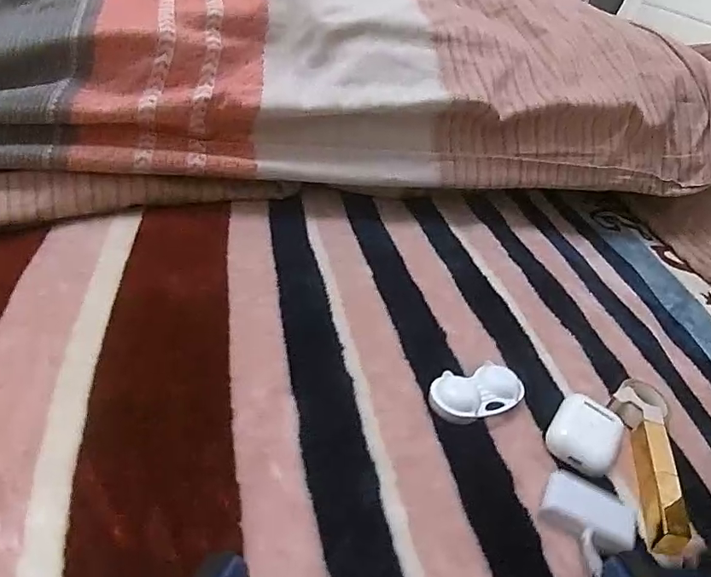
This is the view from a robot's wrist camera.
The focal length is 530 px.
Operator: Find an adapter. Give the pixel, then the depth in millimetres.
Robot: <586, 511>, 219 mm
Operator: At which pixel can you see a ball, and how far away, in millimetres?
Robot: This photo doesn't show any ball.
Operator: What's the distance from my viewpoint to the spot at pixel <399, 80> (millimetres)?
Robot: Seen from the camera, the spot at pixel <399, 80> lies at a depth of 445 mm.
Operator: please estimate depth for the spot at pixel <229, 43>
Report lengths in millimetres.
Robot: The spot at pixel <229, 43> sits 417 mm from the camera.
